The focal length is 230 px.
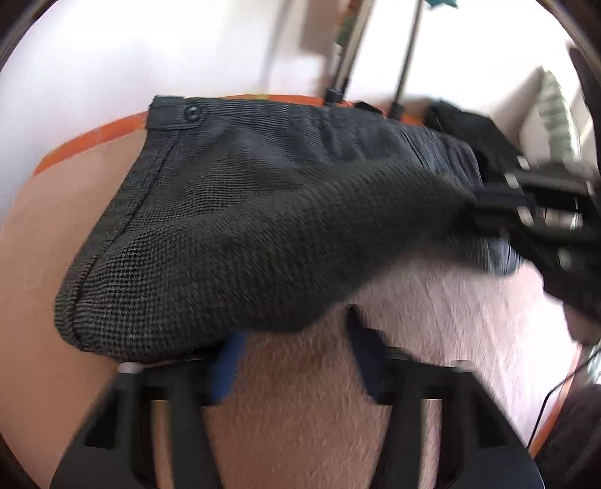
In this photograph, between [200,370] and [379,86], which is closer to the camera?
[200,370]

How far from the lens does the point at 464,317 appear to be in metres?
0.136

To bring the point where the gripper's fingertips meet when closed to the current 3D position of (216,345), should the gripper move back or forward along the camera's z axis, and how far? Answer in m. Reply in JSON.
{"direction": "back", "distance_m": 0.047}

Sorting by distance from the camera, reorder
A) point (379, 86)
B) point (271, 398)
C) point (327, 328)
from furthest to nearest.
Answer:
1. point (379, 86)
2. point (327, 328)
3. point (271, 398)

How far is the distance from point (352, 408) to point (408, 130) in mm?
248

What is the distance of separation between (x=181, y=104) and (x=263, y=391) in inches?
7.96

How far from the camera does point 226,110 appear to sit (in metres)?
0.153

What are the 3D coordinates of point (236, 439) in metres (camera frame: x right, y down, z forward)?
(-0.027, 0.089, 0.079)

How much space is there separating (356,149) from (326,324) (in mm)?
139

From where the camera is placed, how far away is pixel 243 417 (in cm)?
8.6

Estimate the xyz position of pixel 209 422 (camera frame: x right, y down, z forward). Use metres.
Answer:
(-0.040, 0.082, 0.081)

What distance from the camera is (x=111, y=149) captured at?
17.0cm

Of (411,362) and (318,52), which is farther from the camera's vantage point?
(318,52)

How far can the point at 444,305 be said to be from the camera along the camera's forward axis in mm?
139

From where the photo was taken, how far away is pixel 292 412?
91 millimetres

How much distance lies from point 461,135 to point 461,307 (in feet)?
0.940

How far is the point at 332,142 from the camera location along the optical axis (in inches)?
6.76

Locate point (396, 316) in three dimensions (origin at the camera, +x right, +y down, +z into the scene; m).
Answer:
(0.064, 0.041, 0.129)

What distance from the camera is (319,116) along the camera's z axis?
0.596ft

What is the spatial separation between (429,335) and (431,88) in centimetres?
42.5

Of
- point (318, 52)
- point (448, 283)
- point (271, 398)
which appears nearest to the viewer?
point (271, 398)

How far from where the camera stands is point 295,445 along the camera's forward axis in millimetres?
81

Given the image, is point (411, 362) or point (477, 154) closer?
point (411, 362)

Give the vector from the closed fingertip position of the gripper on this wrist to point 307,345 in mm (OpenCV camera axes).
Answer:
(7, 14, -19)

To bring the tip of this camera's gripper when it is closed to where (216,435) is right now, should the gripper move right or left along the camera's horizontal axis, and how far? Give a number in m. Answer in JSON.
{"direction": "left", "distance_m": 0.036}

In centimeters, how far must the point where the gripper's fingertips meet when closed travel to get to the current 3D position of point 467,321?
13.6

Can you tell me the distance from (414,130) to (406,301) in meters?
0.182
